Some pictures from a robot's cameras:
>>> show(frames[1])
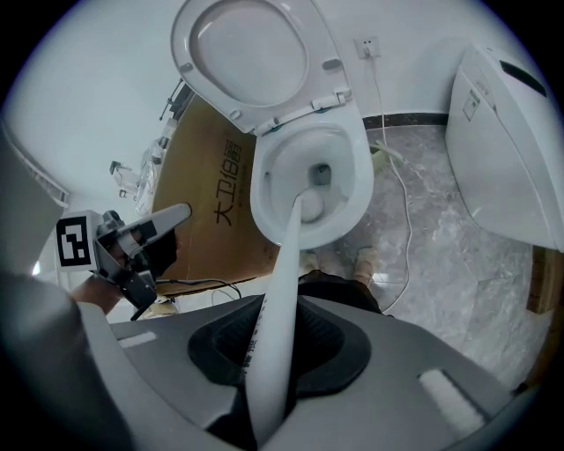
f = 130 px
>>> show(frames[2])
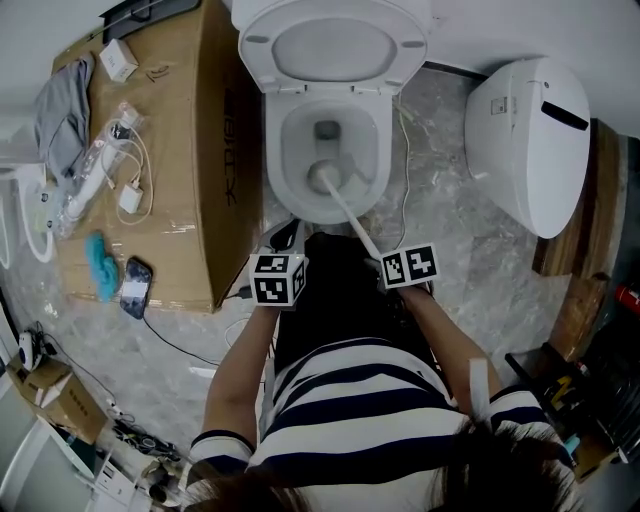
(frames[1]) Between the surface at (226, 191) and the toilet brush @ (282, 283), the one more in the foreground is the toilet brush @ (282, 283).
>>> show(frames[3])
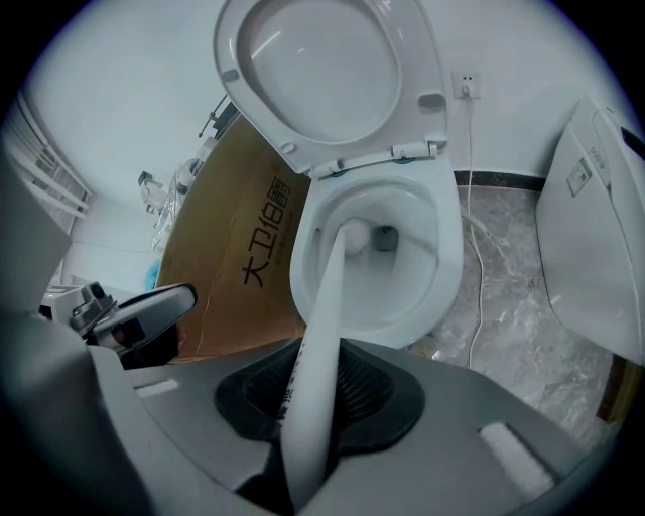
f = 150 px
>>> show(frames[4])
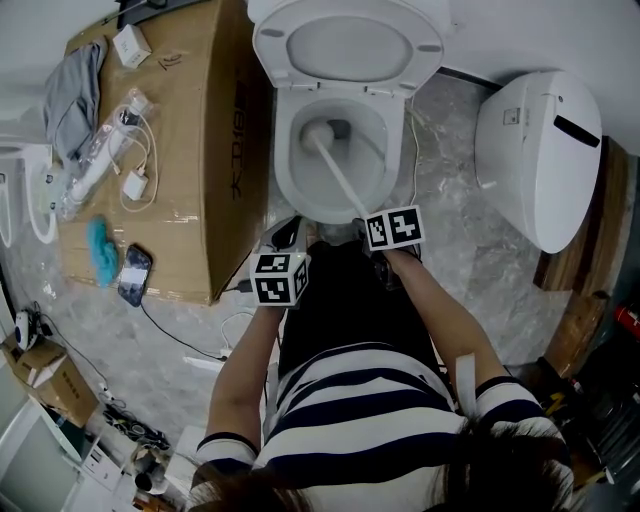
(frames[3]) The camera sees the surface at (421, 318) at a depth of 19.9 centimeters.
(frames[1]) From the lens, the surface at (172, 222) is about 15.0 centimeters away.
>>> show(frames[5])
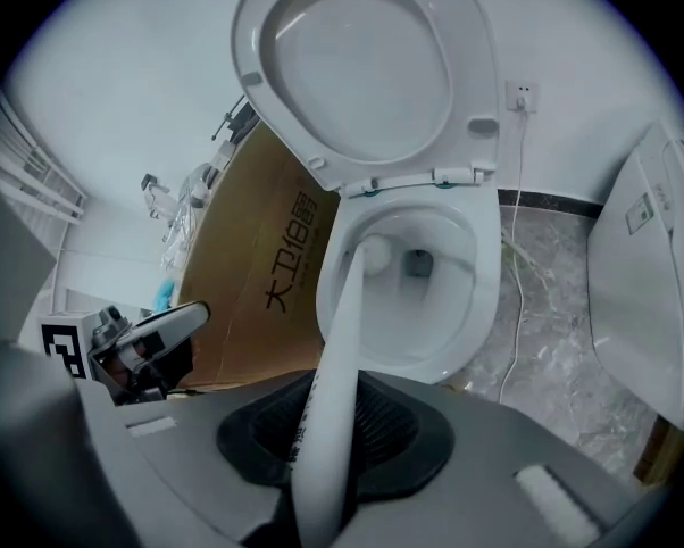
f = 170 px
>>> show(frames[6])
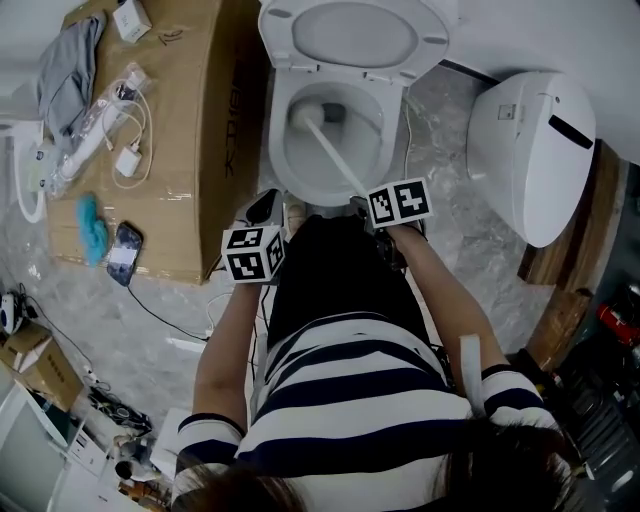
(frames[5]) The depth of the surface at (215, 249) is 30.5 centimeters.
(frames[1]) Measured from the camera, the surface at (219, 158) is 44.2 centimeters away.
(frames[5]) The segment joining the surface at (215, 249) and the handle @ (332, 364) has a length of 34.9 centimeters.
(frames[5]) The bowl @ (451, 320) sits 28.7 centimeters from the camera.
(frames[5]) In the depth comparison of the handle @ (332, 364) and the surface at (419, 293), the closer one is the handle @ (332, 364).
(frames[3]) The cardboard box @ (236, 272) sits 37.2 centimeters from the camera.
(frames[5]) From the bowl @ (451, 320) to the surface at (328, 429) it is 31.0 centimeters.
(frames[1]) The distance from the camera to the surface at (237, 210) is 51.5 centimeters.
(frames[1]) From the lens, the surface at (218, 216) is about 44.7 centimeters away.
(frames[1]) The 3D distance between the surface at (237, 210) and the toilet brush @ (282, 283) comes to 46.7 centimeters.
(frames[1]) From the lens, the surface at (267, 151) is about 42.3 centimeters away.
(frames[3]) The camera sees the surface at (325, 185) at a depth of 39.6 centimeters.
